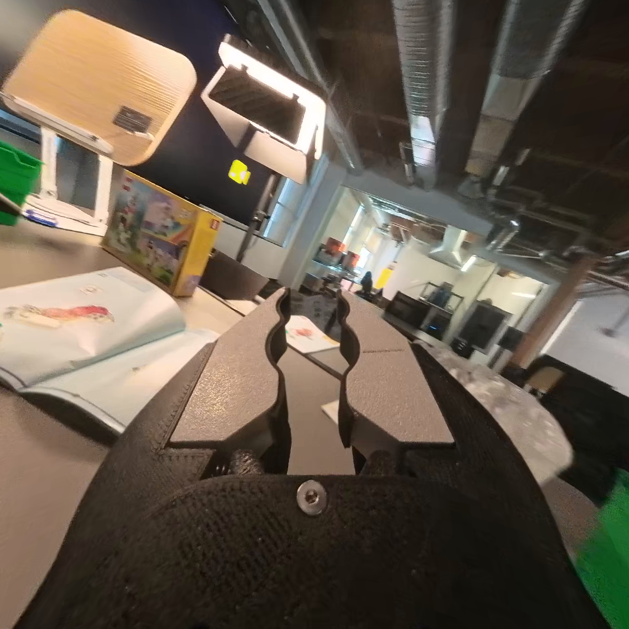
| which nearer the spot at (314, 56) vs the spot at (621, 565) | the spot at (621, 565) |
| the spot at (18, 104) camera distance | 0.48 m |
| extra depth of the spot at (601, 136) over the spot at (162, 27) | 1.61 m |
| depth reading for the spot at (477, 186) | 3.92 m |
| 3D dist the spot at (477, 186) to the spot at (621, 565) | 4.80 m |
